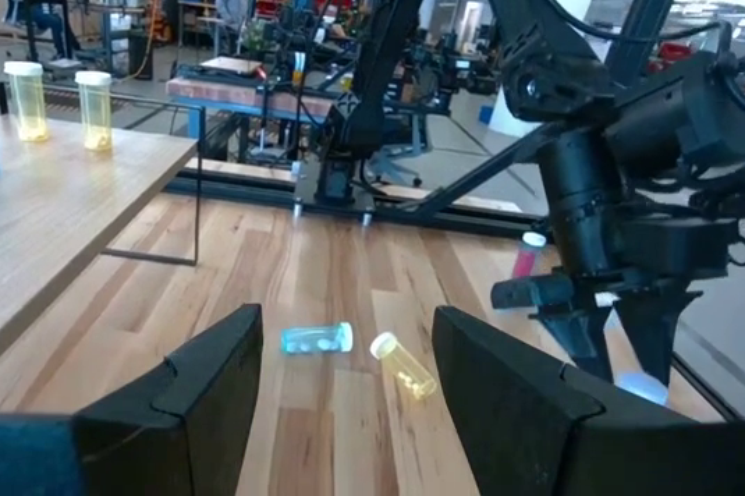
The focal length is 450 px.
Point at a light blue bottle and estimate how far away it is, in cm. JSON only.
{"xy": [304, 340], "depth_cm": 41.3}
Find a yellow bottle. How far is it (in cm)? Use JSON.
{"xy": [403, 365], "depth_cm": 41.5}
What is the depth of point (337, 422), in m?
0.35
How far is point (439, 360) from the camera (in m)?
0.10
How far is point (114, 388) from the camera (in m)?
0.35
